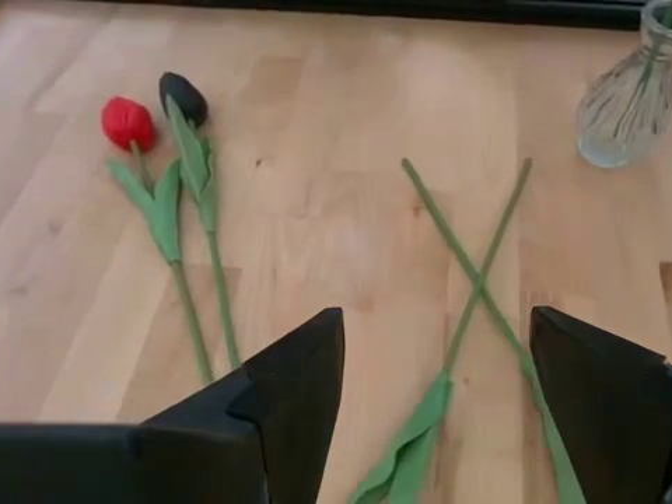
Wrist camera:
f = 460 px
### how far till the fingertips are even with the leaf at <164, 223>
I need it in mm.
210

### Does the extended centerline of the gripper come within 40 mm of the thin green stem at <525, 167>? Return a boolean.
False

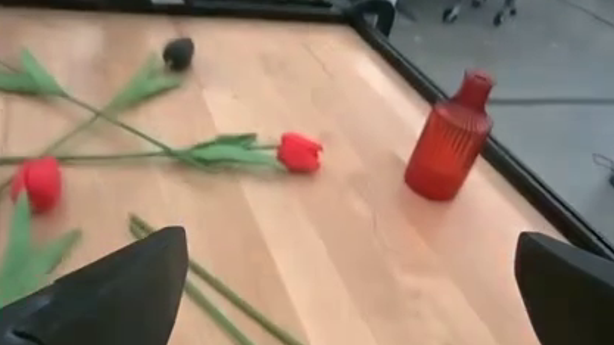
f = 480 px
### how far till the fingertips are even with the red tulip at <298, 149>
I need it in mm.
336

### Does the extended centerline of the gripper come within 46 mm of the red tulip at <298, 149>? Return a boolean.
False

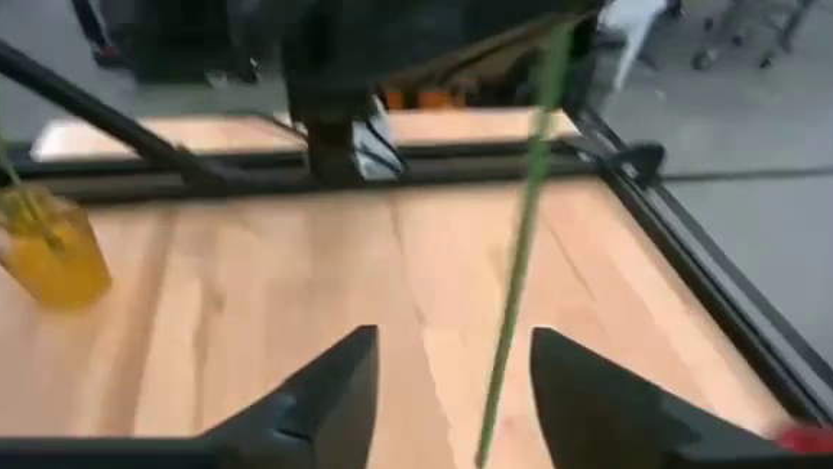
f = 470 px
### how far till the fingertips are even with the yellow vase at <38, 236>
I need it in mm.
263

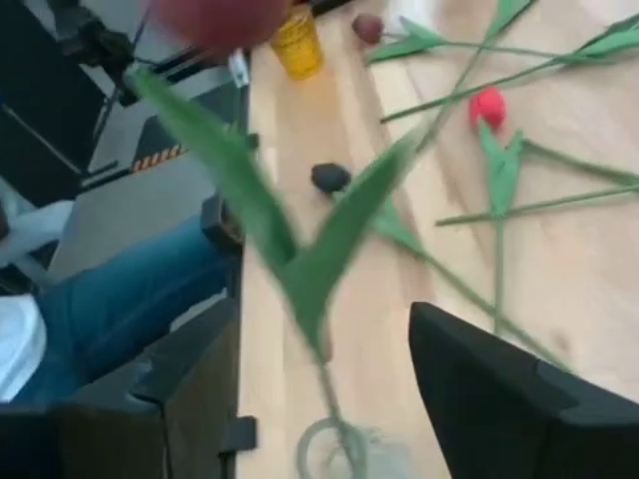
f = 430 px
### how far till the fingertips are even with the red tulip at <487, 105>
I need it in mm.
338

